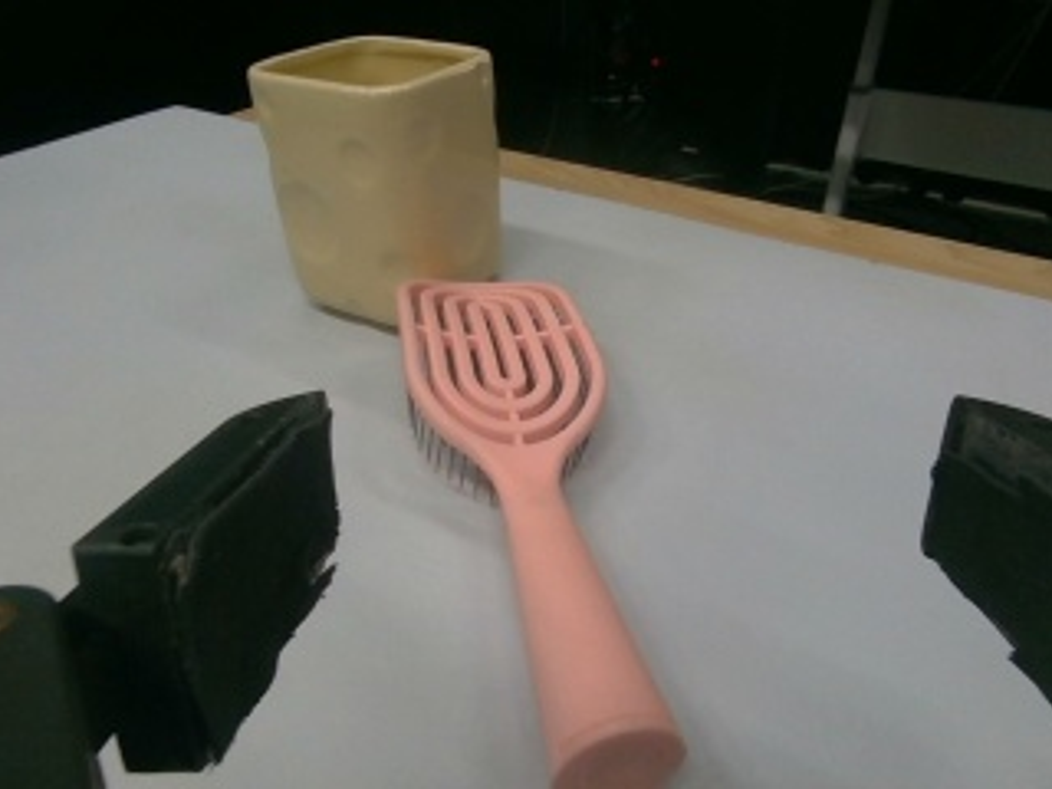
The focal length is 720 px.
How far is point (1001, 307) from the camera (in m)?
0.349
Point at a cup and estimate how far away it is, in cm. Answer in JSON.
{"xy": [373, 103], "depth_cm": 26.5}
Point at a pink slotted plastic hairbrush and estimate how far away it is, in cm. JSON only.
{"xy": [504, 363], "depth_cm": 26.4}
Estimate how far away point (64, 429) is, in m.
0.281
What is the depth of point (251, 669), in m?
0.073
